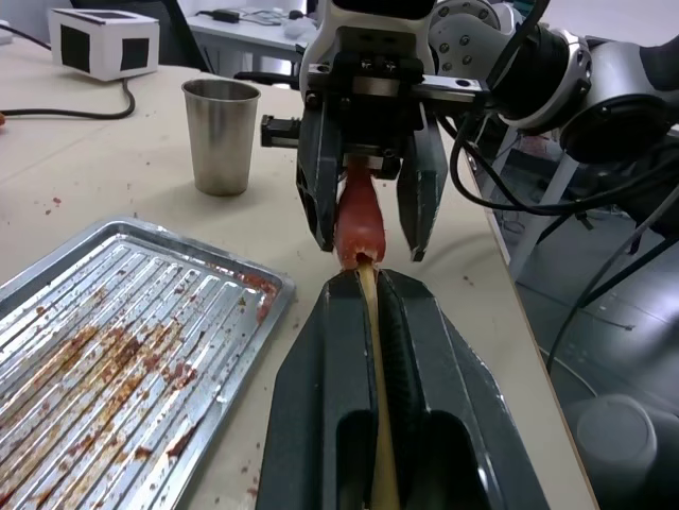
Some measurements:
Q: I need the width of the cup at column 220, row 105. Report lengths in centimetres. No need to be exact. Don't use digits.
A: Five centimetres
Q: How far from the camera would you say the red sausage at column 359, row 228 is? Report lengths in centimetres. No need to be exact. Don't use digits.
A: Thirteen centimetres
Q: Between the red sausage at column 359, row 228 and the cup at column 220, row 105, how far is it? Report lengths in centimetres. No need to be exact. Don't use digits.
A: Twenty-four centimetres
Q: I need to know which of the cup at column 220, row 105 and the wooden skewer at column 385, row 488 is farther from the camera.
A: The cup
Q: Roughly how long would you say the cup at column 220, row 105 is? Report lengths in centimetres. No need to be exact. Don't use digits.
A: Ten centimetres
